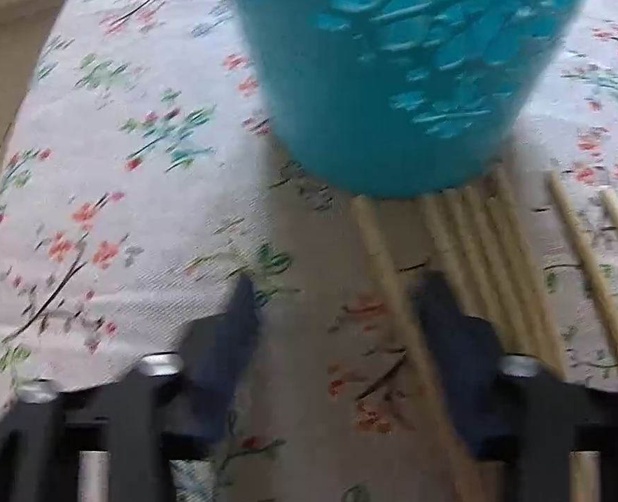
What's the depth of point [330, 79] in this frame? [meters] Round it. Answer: 0.10m
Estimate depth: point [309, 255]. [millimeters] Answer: 140mm
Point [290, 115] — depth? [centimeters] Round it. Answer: 13cm
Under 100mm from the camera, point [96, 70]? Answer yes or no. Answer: no
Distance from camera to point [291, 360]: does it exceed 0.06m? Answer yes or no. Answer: yes
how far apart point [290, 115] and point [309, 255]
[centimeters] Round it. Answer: 5cm
